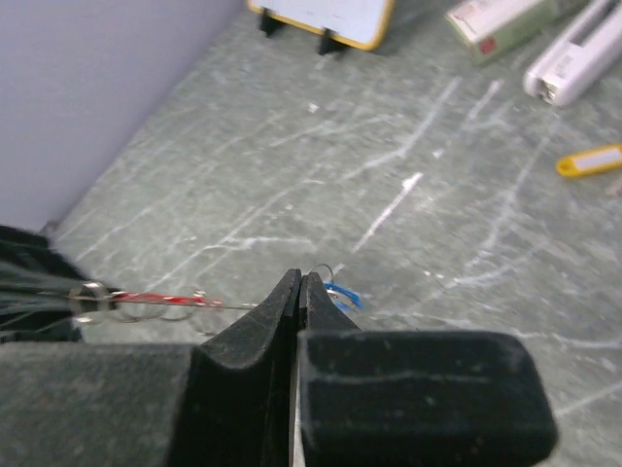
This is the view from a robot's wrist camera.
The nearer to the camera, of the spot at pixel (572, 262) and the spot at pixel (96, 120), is the spot at pixel (572, 262).
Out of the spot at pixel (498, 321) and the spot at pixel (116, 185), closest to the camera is the spot at pixel (498, 321).
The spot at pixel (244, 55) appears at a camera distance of 23.6 in.
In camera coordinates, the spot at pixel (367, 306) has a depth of 13.1 in.
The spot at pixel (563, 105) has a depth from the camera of 12.3 in.
